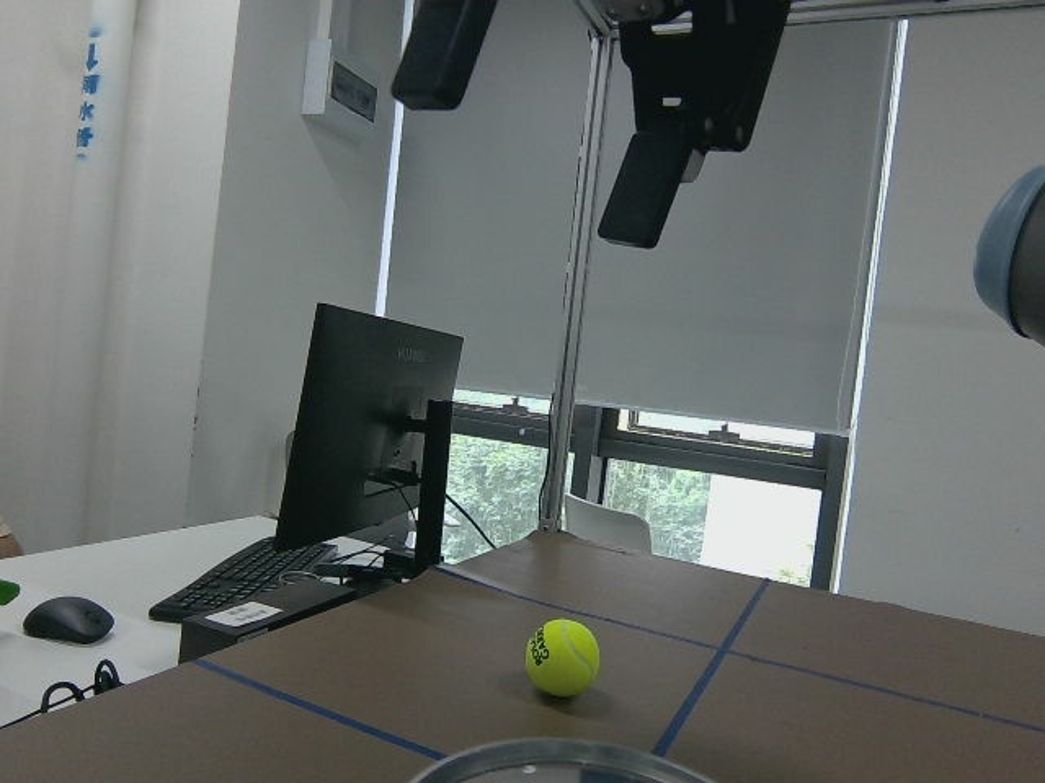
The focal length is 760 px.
Switching sharp focus from the ball at pixel (560,648) to the dark monitor at pixel (368,460), should the focus distance move farther or nearer?
a. farther
b. nearer
Answer:
a
From the camera's view, which side of the ball at pixel (560,648) should I push, left or right, to slide it away from the dark monitor at pixel (368,460)?
a. left
b. right
Answer:
a
Compared with the spot now at the image centre, does the keyboard at pixel (245,575) slip out of the picture earlier or later when the camera turns left?
a. earlier
b. later
Answer:
b
If the ball at pixel (560,648) drifted to the right in the image, would it gain clearance from the dark monitor at pixel (368,460)?
a. yes
b. no
Answer:
a
Rejecting the object shown higher in the frame, which of the ball at pixel (560,648) or the dark monitor at pixel (368,460) would be chosen?
a. the dark monitor
b. the ball
Answer:
b
